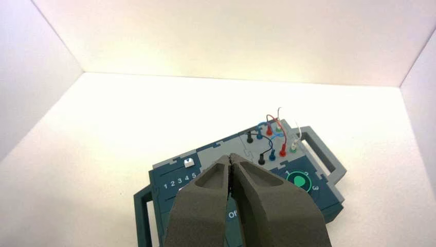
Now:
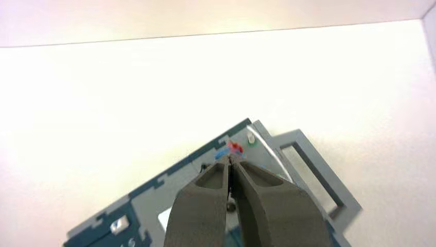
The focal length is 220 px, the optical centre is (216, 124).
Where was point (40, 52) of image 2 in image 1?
[140, 77]
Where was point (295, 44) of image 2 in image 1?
[315, 92]
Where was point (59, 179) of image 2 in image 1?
[137, 150]
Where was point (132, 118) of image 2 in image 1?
[196, 121]
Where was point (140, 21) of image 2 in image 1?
[213, 65]
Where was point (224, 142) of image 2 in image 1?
[262, 128]
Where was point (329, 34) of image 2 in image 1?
[340, 88]
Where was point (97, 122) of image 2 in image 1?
[171, 120]
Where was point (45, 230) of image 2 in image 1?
[120, 181]
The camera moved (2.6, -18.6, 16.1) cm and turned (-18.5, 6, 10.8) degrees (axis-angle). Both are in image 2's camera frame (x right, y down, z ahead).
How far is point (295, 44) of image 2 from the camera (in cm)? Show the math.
Same point in image 1: (315, 92)
Lens distortion: small
Corrected for the turn = (315, 92) rotated by (18.5, -6, -10.8) degrees = (283, -2)
Parallax in y = -2 - 44 = -46 px
Pixels from centre = -2 - 124 = -126 px
Depth = (focal length * move down - pixels from centre * move ahead) / parallax = (220 * (-18.6) - (-126) * 16.1) / (-46) = (-4092 - (-2028.6)) / (-46) = -2063.4 / (-46) = 44.9 cm
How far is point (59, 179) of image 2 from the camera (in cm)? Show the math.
Same point in image 1: (137, 150)
Lens distortion: small
Corrected for the turn = (137, 150) rotated by (18.5, -6, -10.8) degrees = (109, 96)
Parallax in y = 96 - 179 = -83 px
Pixels from centre = 96 - 124 = -28 px
Depth = (focal length * move down - pixels from centre * move ahead) / parallax = (220 * (-18.6) - (-28) * 16.1) / (-83) = (-4092 - (-450.8)) / (-83) = -3641.2 / (-83) = 43.9 cm
